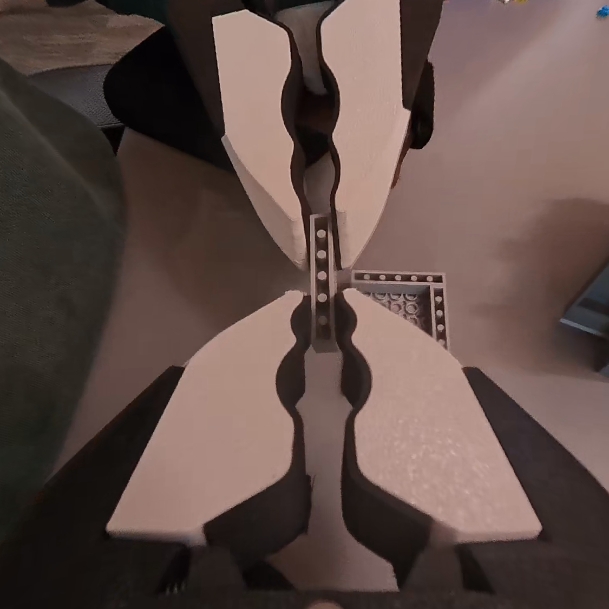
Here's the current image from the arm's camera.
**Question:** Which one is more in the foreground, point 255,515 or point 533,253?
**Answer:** point 255,515

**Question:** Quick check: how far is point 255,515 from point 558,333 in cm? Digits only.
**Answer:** 20.2

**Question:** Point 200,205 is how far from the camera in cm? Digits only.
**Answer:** 28.2

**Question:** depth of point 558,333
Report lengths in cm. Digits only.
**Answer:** 21.4

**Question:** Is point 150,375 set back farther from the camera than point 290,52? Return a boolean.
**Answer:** True

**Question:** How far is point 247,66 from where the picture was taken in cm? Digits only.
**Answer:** 15.5

